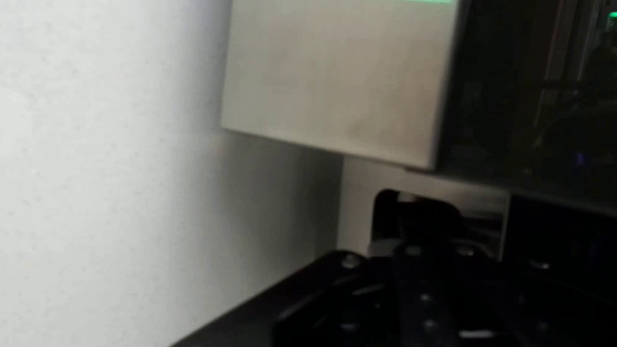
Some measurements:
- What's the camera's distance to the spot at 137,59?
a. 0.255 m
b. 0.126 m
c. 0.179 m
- b
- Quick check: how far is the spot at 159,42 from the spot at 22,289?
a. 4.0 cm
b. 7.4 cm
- b
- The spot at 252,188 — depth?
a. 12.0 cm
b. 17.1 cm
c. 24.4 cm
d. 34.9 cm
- b
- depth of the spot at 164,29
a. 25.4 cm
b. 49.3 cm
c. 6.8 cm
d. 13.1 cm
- d
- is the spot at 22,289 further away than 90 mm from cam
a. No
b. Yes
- b
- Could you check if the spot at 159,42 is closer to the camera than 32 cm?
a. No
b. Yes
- b
